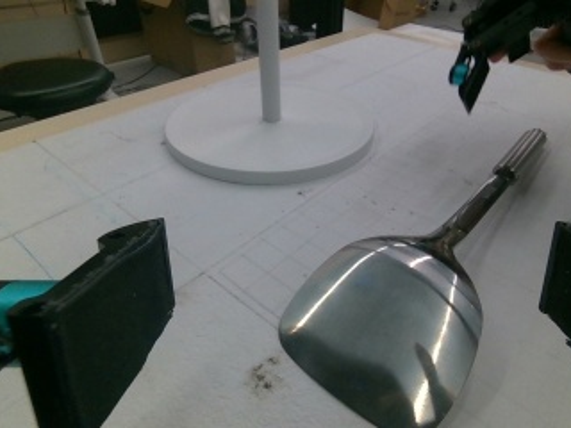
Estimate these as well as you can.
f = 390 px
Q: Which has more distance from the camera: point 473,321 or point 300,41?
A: Point 300,41.
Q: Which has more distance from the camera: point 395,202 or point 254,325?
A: Point 395,202.
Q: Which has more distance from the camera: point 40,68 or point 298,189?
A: Point 40,68.
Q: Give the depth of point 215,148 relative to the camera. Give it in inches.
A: 13.8 inches, roughly.
